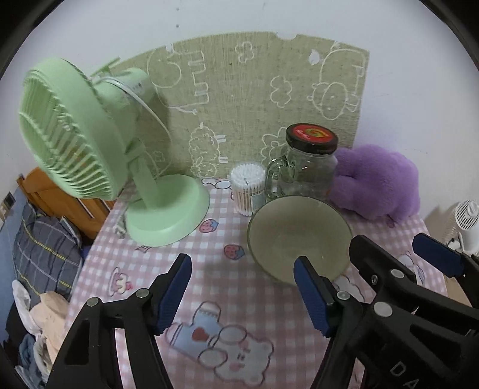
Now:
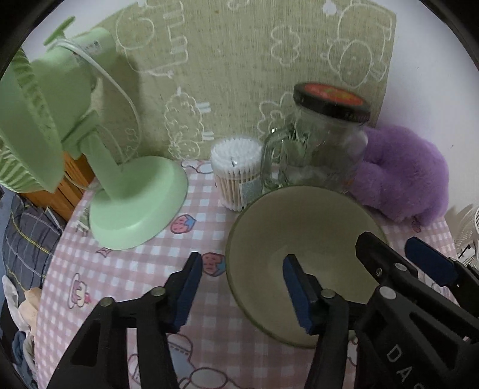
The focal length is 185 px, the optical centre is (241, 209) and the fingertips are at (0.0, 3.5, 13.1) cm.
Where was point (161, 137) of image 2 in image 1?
[185, 159]
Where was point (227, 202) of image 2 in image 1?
[241, 209]
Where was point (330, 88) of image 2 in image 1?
[311, 127]
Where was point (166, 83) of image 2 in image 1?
[191, 118]
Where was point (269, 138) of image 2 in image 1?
[270, 165]
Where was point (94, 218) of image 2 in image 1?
[133, 223]
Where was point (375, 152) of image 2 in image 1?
[349, 168]
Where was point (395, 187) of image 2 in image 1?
[366, 193]
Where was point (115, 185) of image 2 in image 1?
[152, 197]
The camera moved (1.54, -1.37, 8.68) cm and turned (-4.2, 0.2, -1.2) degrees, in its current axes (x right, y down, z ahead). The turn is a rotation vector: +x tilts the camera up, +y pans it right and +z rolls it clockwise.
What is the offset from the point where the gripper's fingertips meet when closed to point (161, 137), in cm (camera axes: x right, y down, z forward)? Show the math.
In image 1: (185, 159)
Lens distortion: too large to triangulate
Depth: about 26.6 cm
Right of the camera: about -13.1 cm
Down from the camera: about -11.8 cm
Offset = (right, down, depth) - fingertips = (-13.1, -11.8, 26.6) - (0.0, 3.5, 13.1) = (-13.1, -15.3, 13.5) cm
Would closing now pinch that exact spot? no
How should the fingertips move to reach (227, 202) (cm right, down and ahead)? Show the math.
In image 1: (241, 209)
Lens distortion: small
Corrected for the turn = (241, 209) rotated by (4.2, -0.2, 1.2) degrees = (240, 195)
Disparity in x = 240 - 227 = 13 px
Pixels from centre = 240 - 241 = -1 px
Depth = (focal length * move right - pixels from centre * move ahead) / disparity = (185 * 1.54 - (-1) * 8.68) / 13 = (284.9 - (-8.68)) / 13 = 293.58 / 13 = 22.6 cm
Right of the camera = (x - centre x) * depth / focal length = (227 - 241) * 22.6 / 185 = -1.7 cm
Down from the camera = (y - centre y) * depth / focal length = (202 - 209) * 22.6 / 185 = -0.9 cm
Offset = (right, down, depth) - fingertips = (-1.7, -0.9, 22.6) - (0.0, 3.5, 13.1) = (-1.7, -4.4, 9.5) cm
Would closing now pinch that exact spot? no
